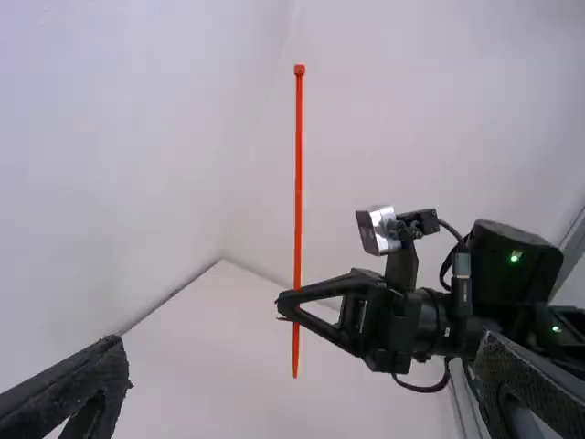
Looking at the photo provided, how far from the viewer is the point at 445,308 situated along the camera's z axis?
305 mm

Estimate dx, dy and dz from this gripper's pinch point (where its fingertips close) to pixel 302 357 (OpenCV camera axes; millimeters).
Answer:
(3, 257, 679)

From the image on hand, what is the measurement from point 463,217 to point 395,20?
0.48m

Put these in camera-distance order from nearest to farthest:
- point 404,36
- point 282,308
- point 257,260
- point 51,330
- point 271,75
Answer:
point 282,308 < point 51,330 < point 404,36 < point 271,75 < point 257,260

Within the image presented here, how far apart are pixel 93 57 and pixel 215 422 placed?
21.02 inches

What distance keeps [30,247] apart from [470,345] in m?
0.48

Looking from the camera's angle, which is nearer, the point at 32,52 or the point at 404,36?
the point at 32,52

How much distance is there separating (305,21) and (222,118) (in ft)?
1.07

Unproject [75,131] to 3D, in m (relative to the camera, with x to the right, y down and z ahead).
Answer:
(-0.260, -0.106, 0.409)

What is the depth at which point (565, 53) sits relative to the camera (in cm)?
73.0

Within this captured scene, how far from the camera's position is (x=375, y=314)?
29.2 centimetres

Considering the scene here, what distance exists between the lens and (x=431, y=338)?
0.30 metres

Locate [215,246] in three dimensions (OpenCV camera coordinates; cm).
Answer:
(-23.3, 6.4, 97.9)

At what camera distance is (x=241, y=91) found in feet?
2.53

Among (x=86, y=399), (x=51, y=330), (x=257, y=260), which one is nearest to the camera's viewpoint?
(x=86, y=399)

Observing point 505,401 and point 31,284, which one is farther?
point 31,284

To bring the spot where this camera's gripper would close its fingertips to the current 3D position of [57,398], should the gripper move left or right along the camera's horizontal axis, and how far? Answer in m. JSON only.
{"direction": "left", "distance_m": 0.047}

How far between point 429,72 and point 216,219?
61.4 cm

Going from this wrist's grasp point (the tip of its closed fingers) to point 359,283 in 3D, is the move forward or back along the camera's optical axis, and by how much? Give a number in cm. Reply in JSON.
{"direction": "forward", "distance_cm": 20.3}

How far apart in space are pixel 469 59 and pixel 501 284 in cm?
66.2

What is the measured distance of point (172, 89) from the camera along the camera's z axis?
54.4cm

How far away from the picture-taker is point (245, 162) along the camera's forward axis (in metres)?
0.96

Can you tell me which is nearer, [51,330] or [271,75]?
[51,330]

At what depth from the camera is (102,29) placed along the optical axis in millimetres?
393

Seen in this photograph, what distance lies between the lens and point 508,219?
843 mm

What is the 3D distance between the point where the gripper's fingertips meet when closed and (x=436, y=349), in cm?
24.7

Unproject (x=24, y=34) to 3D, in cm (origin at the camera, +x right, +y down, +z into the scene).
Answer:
(-25.1, -17.2, 32.3)
